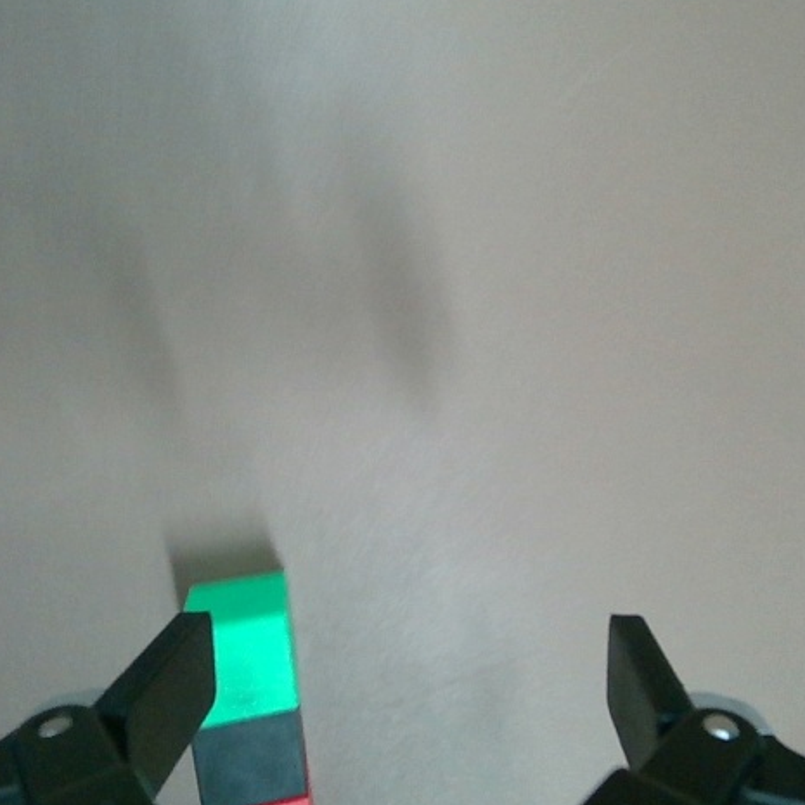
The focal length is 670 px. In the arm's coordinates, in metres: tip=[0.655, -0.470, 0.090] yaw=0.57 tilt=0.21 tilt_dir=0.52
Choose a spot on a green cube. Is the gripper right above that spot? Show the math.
Green cube: pixel (255, 660)
Spot straight below the gripper: (374, 539)
Offset right in the picture ~ -0.045 m
Offset up in the picture ~ -0.031 m
Picture right, in the arm's axes = (cos(yaw), sin(yaw)) = (cos(0.57), sin(0.57)) = (0.842, 0.540)
Picture up, in the arm's axes = (-sin(yaw), cos(yaw)) = (-0.540, 0.842)
Move = offset right * picture right + offset up * picture up = -0.045 * (0.842, 0.540) + (-0.031) * (-0.540, 0.842) = (-0.021, -0.050) m
New position = tip + move = (0.655, -0.470) + (-0.021, -0.050) = (0.634, -0.520) m
Length of the move = sqrt((-0.021)**2 + (-0.050)**2) = 0.054 m
Lined up (within 0.02 m)? 0.054 >= 0.02, so no
